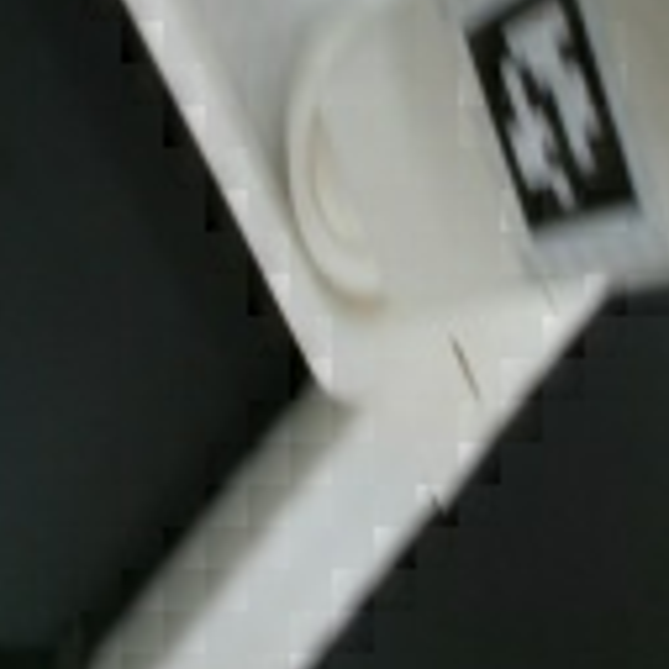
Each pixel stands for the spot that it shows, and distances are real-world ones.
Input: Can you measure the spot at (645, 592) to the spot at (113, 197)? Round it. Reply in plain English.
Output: The 3D distance between the spot at (645, 592) and the spot at (113, 197) comes to 6 in.
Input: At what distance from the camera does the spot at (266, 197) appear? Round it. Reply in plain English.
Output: Relative to the camera, the spot at (266, 197) sits at a depth of 7 in.
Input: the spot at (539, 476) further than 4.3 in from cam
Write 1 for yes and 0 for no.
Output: 1
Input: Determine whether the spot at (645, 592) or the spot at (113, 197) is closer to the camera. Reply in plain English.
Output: Between the spot at (645, 592) and the spot at (113, 197), the lens is nearest to the spot at (113, 197).
